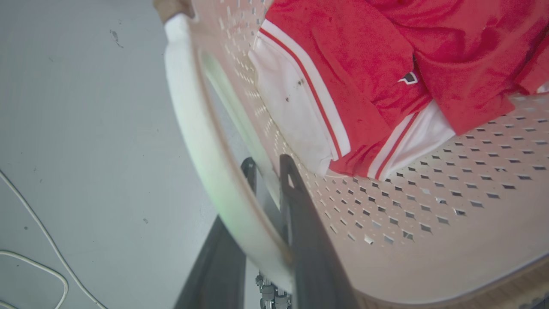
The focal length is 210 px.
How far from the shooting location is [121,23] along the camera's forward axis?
37.1 cm

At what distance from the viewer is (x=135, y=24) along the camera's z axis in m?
0.37

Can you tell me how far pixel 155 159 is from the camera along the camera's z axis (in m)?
0.41
